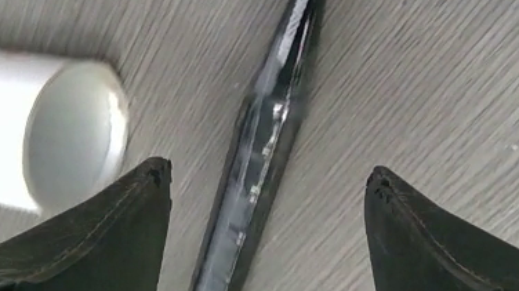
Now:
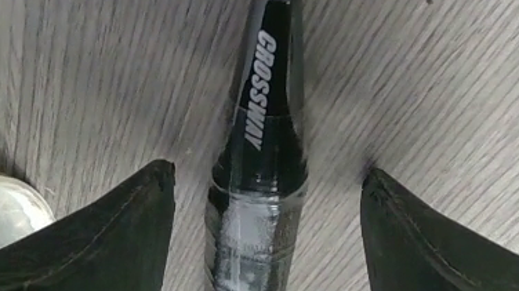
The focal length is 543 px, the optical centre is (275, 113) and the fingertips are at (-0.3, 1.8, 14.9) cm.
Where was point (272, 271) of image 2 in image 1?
[269, 169]
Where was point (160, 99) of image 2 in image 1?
[229, 42]
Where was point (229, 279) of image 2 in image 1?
[237, 179]
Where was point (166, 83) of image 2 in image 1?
[236, 31]
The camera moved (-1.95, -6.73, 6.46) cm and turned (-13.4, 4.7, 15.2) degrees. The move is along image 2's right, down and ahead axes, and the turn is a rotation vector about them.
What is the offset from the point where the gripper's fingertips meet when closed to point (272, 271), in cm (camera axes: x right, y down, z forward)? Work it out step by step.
Same point in image 1: (269, 169)
Lens distortion: small
With the camera's turn undone = (269, 169) rotated by (13.4, -4.7, -15.2) degrees = (223, 48)
Disparity in y = 48 - 271 = -223 px
Pixels from centre = 48 - 113 = -65 px
Depth = (focal length * move down - pixels from centre * move ahead) / disparity = (543 * (-6.73) - (-65) * 6.46) / (-223) = (-3654.39 - (-419.9)) / (-223) = -3234.49 / (-223) = 14.5 cm
Right of the camera = (x - centre x) * depth / focal length = (272 - 275) * 14.5 / 543 = -0.1 cm
Down from the camera = (y - centre y) * depth / focal length = (271 - 113) * 14.5 / 543 = 4.2 cm
Offset = (right, down, depth) - fingertips = (-0.1, 4.2, 14.5) - (-0.3, 1.8, 14.9) = (0.2, 2.4, -0.4) cm
Is that point where the fingertips would close? maybe
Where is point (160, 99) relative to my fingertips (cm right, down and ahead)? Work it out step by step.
Same point in image 1: (229, 42)
Lens distortion: small
With the camera's turn undone = (229, 42) rotated by (13.4, -4.7, -15.2) degrees = (144, -72)
Disparity in y = -72 - 99 = -171 px
Pixels from centre = -72 - 113 = -185 px
Depth = (focal length * move down - pixels from centre * move ahead) / disparity = (543 * (-6.73) - (-185) * 6.46) / (-171) = (-3654.39 - (-1195.1)) / (-171) = -2459.29 / (-171) = 14.4 cm
Right of the camera = (x - centre x) * depth / focal length = (160 - 275) * 14.4 / 543 = -3.0 cm
Down from the camera = (y - centre y) * depth / focal length = (99 - 113) * 14.4 / 543 = -0.4 cm
Offset = (right, down, depth) - fingertips = (-3.0, -0.4, 14.4) - (-0.3, 1.8, 14.9) = (-2.7, -2.2, -0.5) cm
Is that point where the fingertips would close? no
